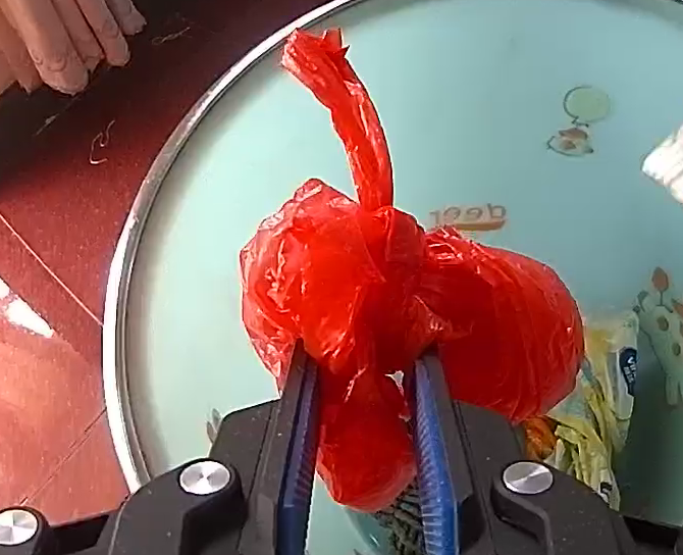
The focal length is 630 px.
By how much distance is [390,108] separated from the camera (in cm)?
22.2

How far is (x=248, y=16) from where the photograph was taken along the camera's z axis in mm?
1105

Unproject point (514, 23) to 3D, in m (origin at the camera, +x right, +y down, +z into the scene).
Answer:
(0.060, -0.087, 0.200)

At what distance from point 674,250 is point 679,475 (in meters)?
0.102

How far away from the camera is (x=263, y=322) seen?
116mm

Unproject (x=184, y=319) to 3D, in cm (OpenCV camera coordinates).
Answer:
(-4.0, 1.1, 15.6)

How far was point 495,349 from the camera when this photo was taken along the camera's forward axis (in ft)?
0.399

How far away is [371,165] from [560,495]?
74 mm

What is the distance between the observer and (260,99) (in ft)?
0.582

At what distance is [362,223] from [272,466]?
0.050 meters

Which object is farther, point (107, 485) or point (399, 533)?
point (107, 485)

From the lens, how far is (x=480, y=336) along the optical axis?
121 millimetres

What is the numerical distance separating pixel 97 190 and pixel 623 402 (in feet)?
2.851

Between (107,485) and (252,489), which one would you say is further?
(107,485)

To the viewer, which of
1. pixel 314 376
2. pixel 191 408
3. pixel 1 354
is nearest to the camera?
pixel 314 376

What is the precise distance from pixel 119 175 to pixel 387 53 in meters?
0.839

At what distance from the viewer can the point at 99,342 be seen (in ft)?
2.688

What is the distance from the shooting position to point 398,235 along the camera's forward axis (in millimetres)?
117

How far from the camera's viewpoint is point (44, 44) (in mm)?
788

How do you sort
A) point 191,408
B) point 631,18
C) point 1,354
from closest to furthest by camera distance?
1. point 191,408
2. point 631,18
3. point 1,354

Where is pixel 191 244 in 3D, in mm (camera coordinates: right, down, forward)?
(-41, -8, 166)

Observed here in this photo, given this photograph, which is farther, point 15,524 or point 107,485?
point 107,485

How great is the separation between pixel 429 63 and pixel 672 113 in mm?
94
